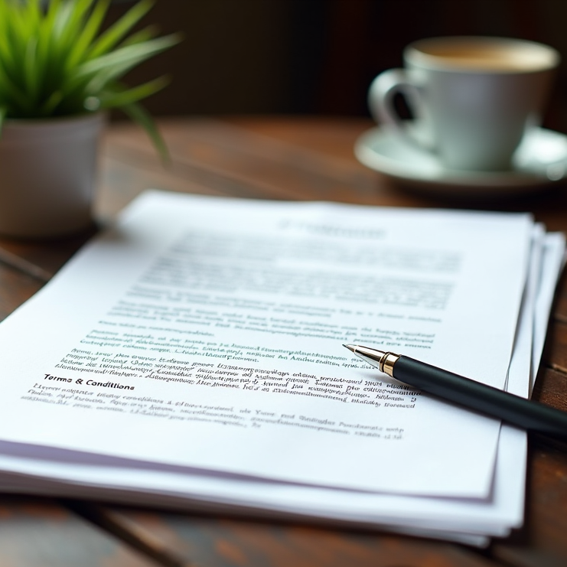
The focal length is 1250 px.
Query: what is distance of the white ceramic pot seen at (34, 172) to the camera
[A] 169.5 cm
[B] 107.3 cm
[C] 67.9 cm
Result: C
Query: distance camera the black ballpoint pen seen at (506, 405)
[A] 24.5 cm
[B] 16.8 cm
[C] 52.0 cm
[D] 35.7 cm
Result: C
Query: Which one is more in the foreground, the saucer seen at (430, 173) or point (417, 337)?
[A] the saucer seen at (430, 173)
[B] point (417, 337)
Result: B
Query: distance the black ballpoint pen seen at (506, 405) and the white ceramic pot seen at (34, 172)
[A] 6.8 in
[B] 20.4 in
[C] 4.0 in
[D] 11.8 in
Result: D
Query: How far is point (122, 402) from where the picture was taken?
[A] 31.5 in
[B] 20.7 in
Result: B
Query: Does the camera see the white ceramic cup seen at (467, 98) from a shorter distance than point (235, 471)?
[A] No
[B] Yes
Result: A
